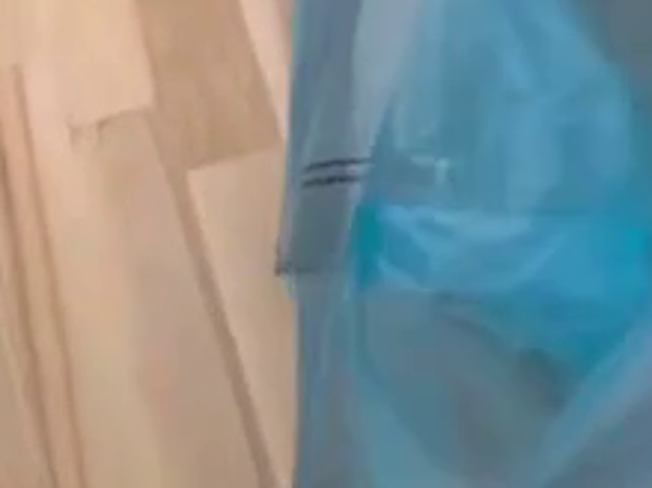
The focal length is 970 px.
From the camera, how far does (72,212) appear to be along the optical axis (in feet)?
1.34

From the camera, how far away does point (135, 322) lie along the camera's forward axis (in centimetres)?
39.5

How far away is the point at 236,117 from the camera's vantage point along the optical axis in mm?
420

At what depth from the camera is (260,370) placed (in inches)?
15.33

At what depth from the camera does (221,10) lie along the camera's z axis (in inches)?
17.13

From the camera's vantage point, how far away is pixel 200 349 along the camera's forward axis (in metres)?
0.39

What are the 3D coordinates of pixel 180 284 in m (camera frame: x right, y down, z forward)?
(-0.062, 0.017, 0.400)

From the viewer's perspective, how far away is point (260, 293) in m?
0.40

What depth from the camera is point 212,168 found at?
414 mm

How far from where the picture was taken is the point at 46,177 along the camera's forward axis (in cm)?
41.3
